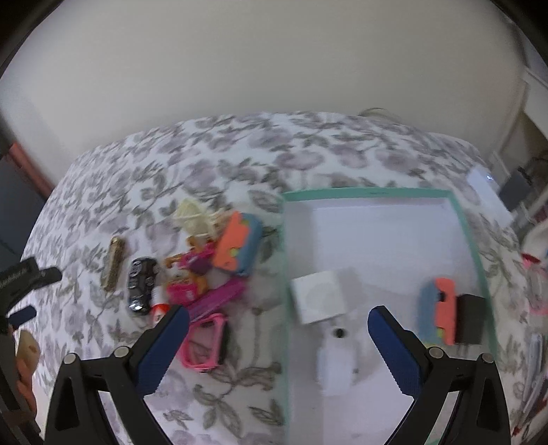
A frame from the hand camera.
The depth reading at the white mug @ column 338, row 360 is 151mm.
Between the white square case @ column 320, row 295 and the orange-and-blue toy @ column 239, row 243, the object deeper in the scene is the orange-and-blue toy.
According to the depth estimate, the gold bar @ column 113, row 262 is 243mm from the camera.
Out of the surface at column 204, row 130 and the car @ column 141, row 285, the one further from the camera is the surface at column 204, row 130.
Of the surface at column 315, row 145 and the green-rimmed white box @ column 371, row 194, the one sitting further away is the surface at column 315, row 145.
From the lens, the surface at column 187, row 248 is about 254mm away.
